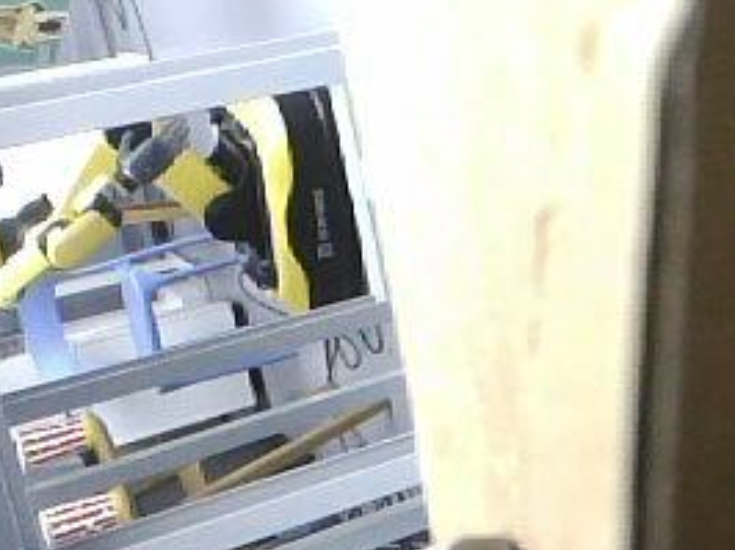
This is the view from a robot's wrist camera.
Let me know the depth of the point at (6, 178).
Options: 11 ft | 5 ft
11 ft
What's the distance from my viewpoint to the point at (53, 23)?
Options: 11 ft | 6 ft
11 ft
If I'm looking through this camera, how far away is the point at (222, 225)?
Options: 7 ft | 11 ft
11 ft
What's the depth to the point at (34, 537)?
Options: 6 ft | 12 ft
6 ft
Relative to the camera, is the point at (277, 70) farther off than the point at (316, 178)?
Options: No | Yes
No
The point at (51, 1) and the point at (222, 225): distance? No need to be exact.
2 ft.
From the camera's point of view, is the point at (51, 1) more than 8 ft away?
Options: Yes | No
Yes
Between the point at (6, 178) and the point at (277, 70), how far is it?
Options: 12 ft | 3 ft | 24 ft | 6 ft
6 ft
